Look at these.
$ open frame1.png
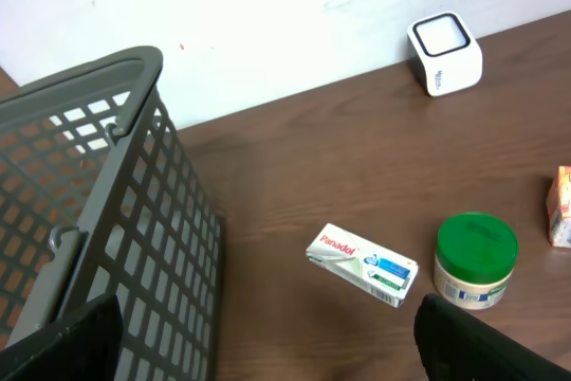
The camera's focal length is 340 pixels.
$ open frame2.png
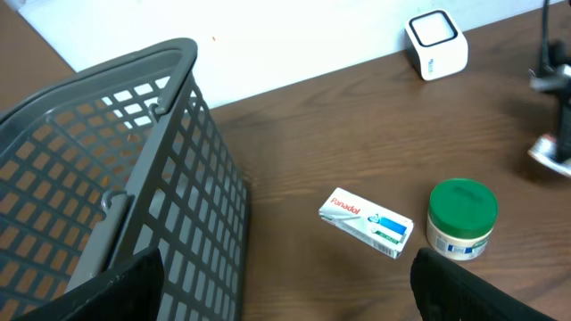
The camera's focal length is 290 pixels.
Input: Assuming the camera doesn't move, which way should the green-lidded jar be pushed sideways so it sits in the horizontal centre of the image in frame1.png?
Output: left
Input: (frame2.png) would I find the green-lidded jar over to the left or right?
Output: right
